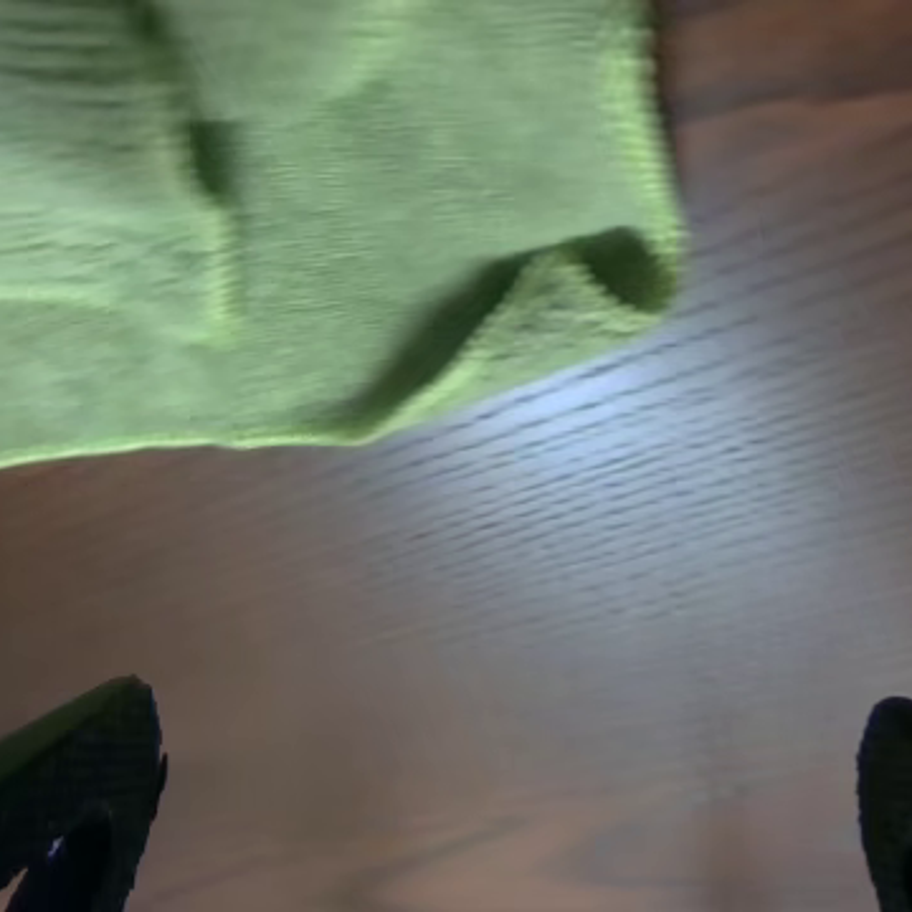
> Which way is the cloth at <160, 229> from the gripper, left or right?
Left.
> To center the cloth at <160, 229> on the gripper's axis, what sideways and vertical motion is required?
5.4 centimetres left / 5.0 centimetres up.
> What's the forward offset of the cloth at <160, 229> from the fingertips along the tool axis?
~5.7 centimetres.
